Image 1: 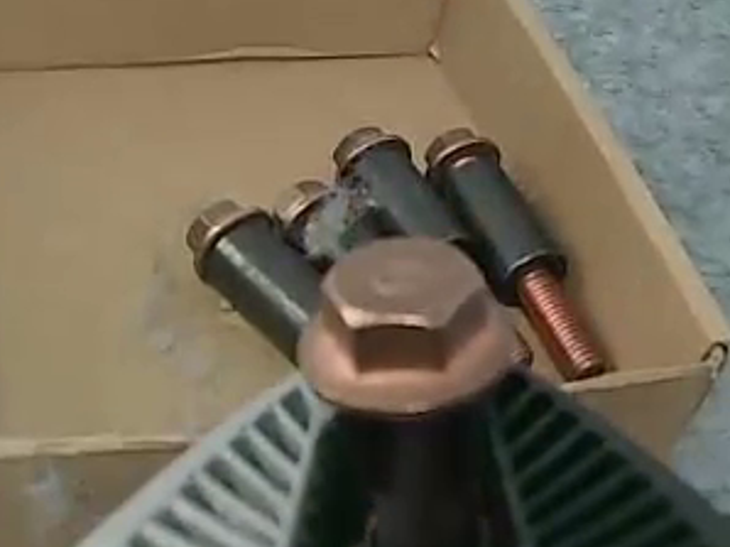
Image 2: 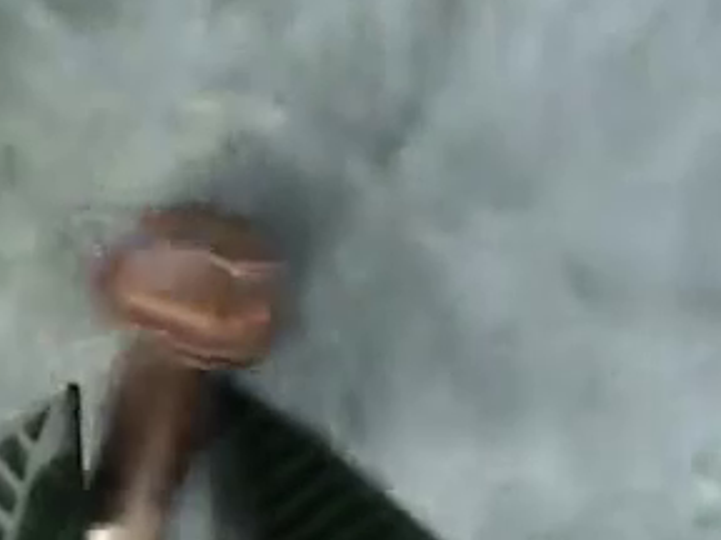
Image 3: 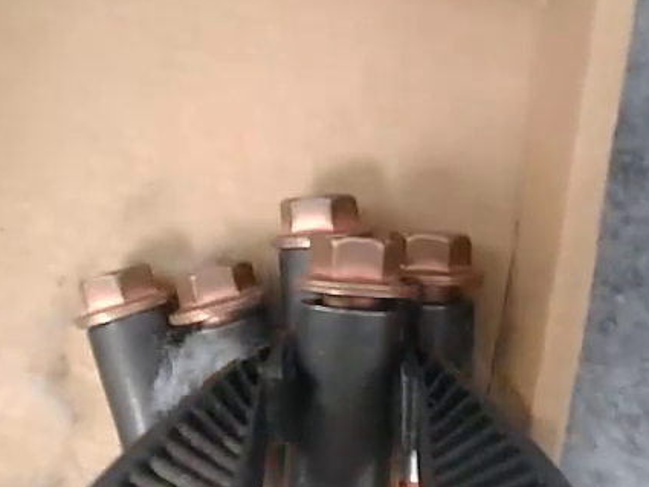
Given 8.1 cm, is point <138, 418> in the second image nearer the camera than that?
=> no
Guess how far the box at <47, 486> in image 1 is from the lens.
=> 18.4 cm
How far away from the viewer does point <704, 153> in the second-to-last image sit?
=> 10.7 cm
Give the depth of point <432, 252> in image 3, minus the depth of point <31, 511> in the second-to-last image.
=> 3.1 cm
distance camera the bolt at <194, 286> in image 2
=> 10.4 cm
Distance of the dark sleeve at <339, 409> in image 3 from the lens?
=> 11.7 cm
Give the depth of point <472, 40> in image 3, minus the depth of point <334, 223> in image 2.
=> 3.8 cm
